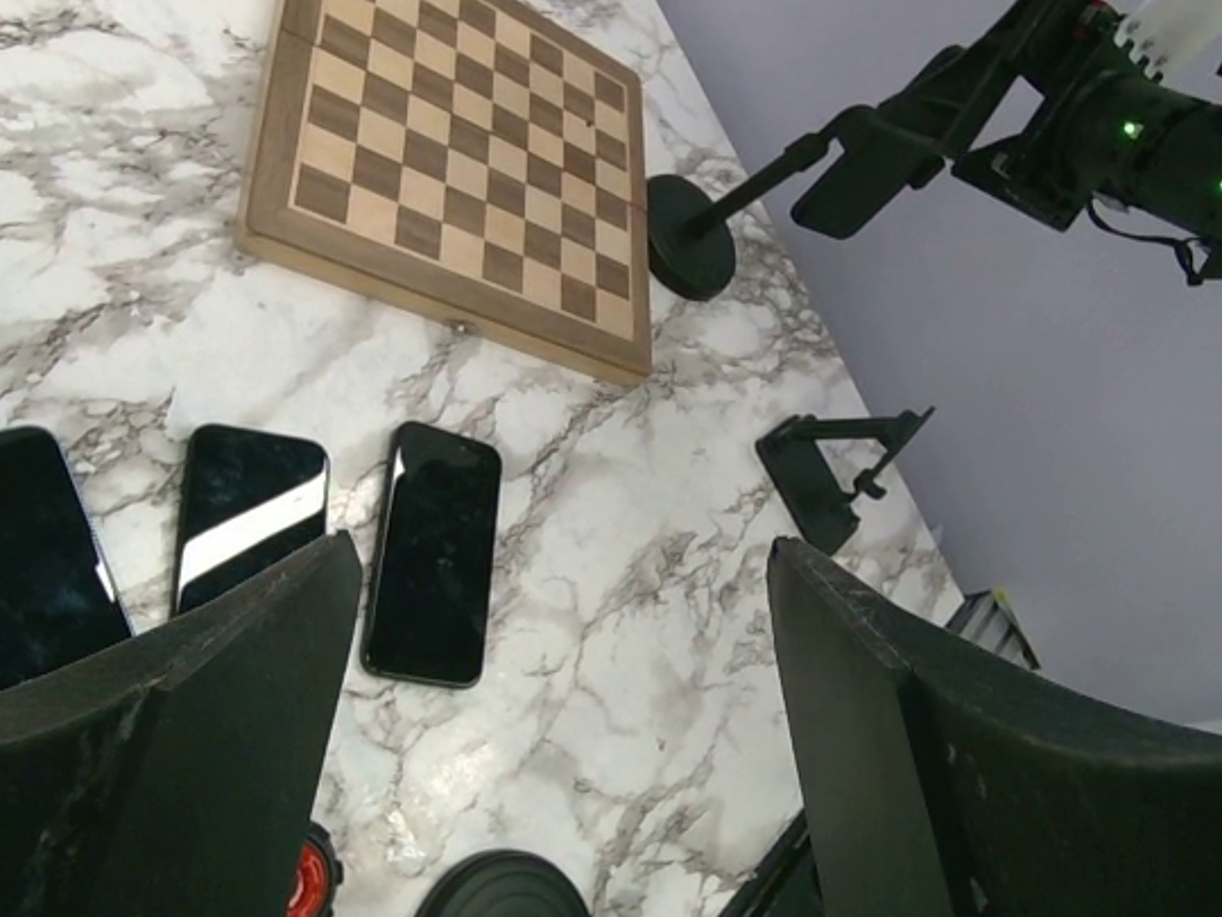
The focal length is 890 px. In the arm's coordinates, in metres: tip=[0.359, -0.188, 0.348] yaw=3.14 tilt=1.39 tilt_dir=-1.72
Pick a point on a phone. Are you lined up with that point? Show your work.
Phone: pixel (424, 635)
Going straight down, the gripper lands at: (118, 760)
Gap right in the picture ~ 0.136 m
Gap up in the picture ~ 0.075 m
Picture right, in the arm's axes = (cos(yaw), sin(yaw)) = (cos(3.14), sin(3.14)) = (-1.000, 0.002)
Picture up, in the arm's axes = (-sin(yaw), cos(yaw)) = (-0.002, -1.000)
Move = gap right * picture right + gap up * picture up = 0.136 * (-1.000, 0.002) + 0.075 * (-0.002, -1.000) = (-0.136, -0.075) m
Target = tip + move = (0.359, -0.188) + (-0.136, -0.075) = (0.223, -0.263) m
Distance to move = sqrt((-0.136)**2 + (-0.075)**2) = 0.155 m
Lined up (within 0.02 m)? 0.155 >= 0.02, so no
